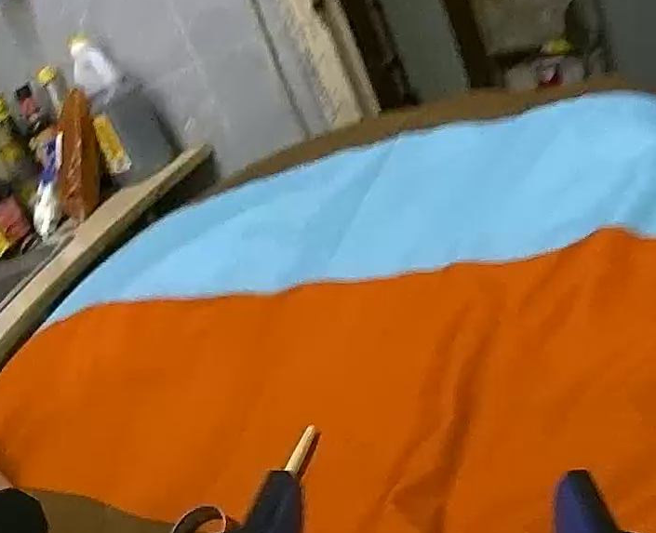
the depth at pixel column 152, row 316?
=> Close to 36.2 cm.
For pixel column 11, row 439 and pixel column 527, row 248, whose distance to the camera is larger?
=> Probably pixel column 11, row 439.
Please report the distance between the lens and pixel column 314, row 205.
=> 39.2 cm.
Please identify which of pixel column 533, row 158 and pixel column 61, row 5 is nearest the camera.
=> Pixel column 533, row 158, by the look of it.
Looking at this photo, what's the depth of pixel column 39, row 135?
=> Around 91.4 cm.
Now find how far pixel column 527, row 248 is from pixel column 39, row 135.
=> Somewhere around 92.8 cm.
